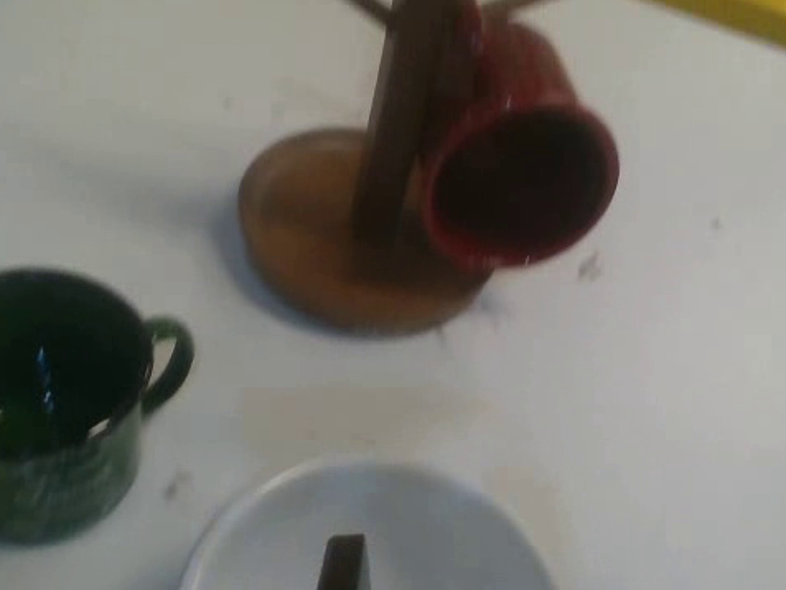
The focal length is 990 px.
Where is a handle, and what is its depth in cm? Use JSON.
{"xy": [165, 328], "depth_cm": 42.2}
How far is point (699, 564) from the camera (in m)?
0.471
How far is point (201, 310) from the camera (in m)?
0.506
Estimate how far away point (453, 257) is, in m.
0.498
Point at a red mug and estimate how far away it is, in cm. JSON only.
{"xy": [518, 160], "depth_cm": 54.1}
